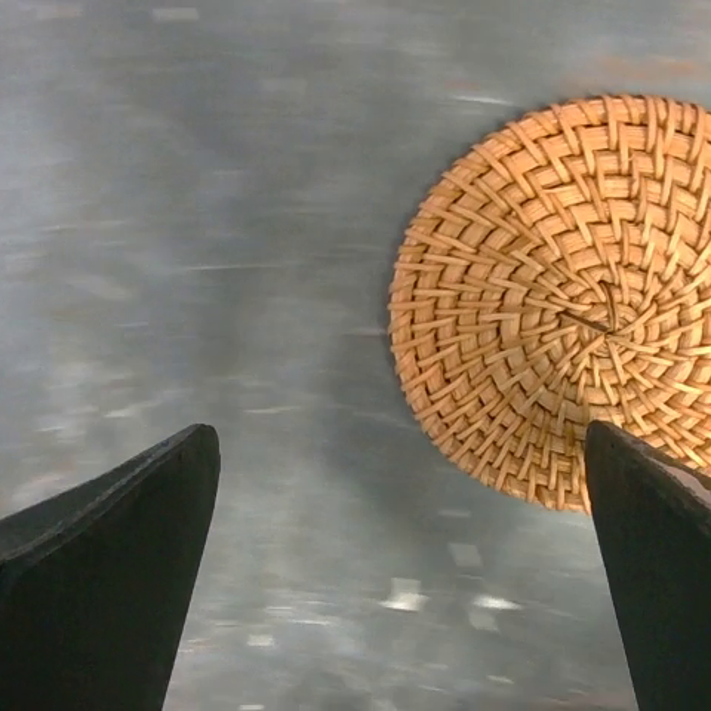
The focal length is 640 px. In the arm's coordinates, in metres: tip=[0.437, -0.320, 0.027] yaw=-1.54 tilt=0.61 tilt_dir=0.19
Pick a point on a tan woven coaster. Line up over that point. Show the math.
Tan woven coaster: at (612, 295)
Spot straight below the gripper: (403, 420)
Gap right in the picture ≈ 0.047 m
Gap up in the picture ≈ 0.034 m
Picture right, in the arm's axes = (cos(yaw), sin(yaw)) = (cos(-1.54), sin(-1.54)) = (0.031, -1.000)
Picture up, in the arm's axes = (-sin(yaw), cos(yaw)) = (1.000, 0.031)
Move = gap right × picture right + gap up × picture up = 0.047 × (0.031, -1.000) + 0.034 × (1.000, 0.031) = (0.035, -0.046) m
Goal = tip + move = (0.437, -0.320) + (0.035, -0.046) = (0.472, -0.366) m
Length of the move = √(0.035² + (-0.046)²) = 0.058 m
Already lined up (within 0.02 m)? 0.058 ≥ 0.02, so no
